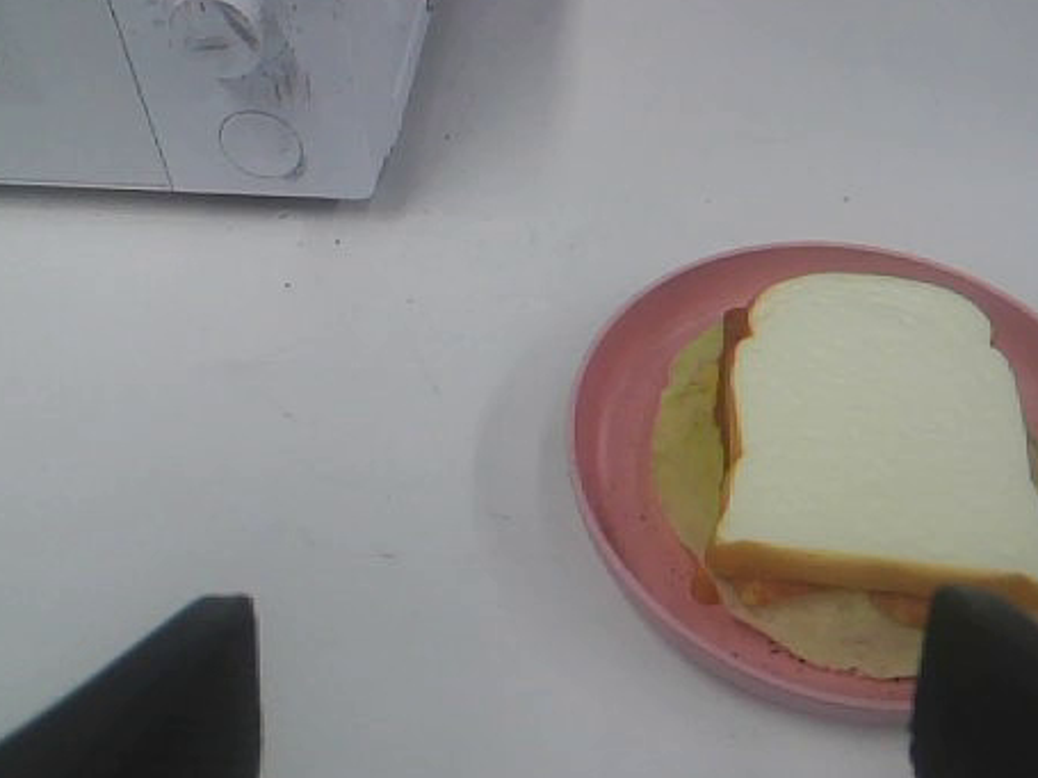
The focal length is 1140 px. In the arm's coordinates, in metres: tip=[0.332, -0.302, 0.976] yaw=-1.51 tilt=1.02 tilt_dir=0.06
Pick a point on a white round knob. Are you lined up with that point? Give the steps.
White round knob: at (215, 21)
Spot straight below the gripper: below the image
Offset right in the image ≈ -0.136 m
Offset up in the image ≈ 0.329 m
Image right, in the arm's axes = (cos(yaw), sin(yaw)) = (cos(-1.51), sin(-1.51)) = (0.061, -0.998)
Image up, in the arm's axes = (-sin(yaw), cos(yaw)) = (0.998, 0.061)
Move = offset right × image right + offset up × image up = -0.136 × (0.061, -0.998) + 0.329 × (0.998, 0.061) = (0.320, 0.156) m
Goal = tip + move = (0.332, -0.302) + (0.320, 0.156) = (0.652, -0.146) m
Distance to move = √(0.320² + 0.156²) = 0.356 m
Lined up (within 0.02 m)? 0.356 ≥ 0.02, so no
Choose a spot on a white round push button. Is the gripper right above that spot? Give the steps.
White round push button: at (261, 147)
Spot straight below the gripper: below the image
Offset right in the image ≈ -0.136 m
Offset up in the image ≈ 0.341 m
Image right, in the arm's axes = (cos(yaw), sin(yaw)) = (cos(-1.51), sin(-1.51)) = (0.061, -0.998)
Image up, in the arm's axes = (-sin(yaw), cos(yaw)) = (0.998, 0.061)
Move = offset right × image right + offset up × image up = -0.136 × (0.061, -0.998) + 0.341 × (0.998, 0.061) = (0.332, 0.157) m
Goal = tip + move = (0.332, -0.302) + (0.332, 0.157) = (0.664, -0.145) m
Distance to move = √(0.332² + 0.157²) = 0.367 m
Lined up (within 0.02 m)? 0.367 ≥ 0.02, so no
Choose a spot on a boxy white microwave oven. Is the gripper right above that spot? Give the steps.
Boxy white microwave oven: at (149, 33)
Spot straight below the gripper: below the image
Offset right in the image ≈ -0.170 m
Offset up in the image ≈ 0.348 m
Image right, in the arm's axes = (cos(yaw), sin(yaw)) = (cos(-1.51), sin(-1.51)) = (0.061, -0.998)
Image up, in the arm's axes = (-sin(yaw), cos(yaw)) = (0.998, 0.061)
Move = offset right × image right + offset up × image up = -0.170 × (0.061, -0.998) + 0.348 × (0.998, 0.061) = (0.337, 0.191) m
Goal = tip + move = (0.332, -0.302) + (0.337, 0.191) = (0.669, -0.111) m
Distance to move = √(0.337² + 0.191²) = 0.387 m
Lined up (within 0.02 m)? 0.387 ≥ 0.02, so no
